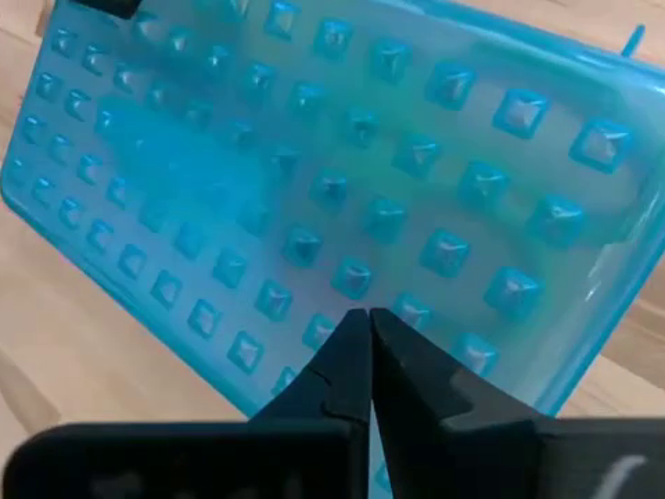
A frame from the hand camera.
Operator: I need the depth offset of point (x=146, y=215) relative to point (x=333, y=53), please. I need it in cm.
Robot: About 2.8 cm further away.
Operator: I need the depth offset of point (x=6, y=352) relative to point (x=168, y=126), please. I need it in cm.
Robot: About 12.8 cm further away.
Operator: Which lies at the greater depth: point (x=79, y=194) or point (x=270, y=110)?
Robot: Point (x=79, y=194).
Operator: Camera distance of point (x=178, y=205)? I need it in cm.
Robot: It's about 14.8 cm away.
Operator: Estimate the real-world distance between point (x=146, y=215) and point (x=333, y=53). I need it in cm.
Robot: About 8.2 cm apart.
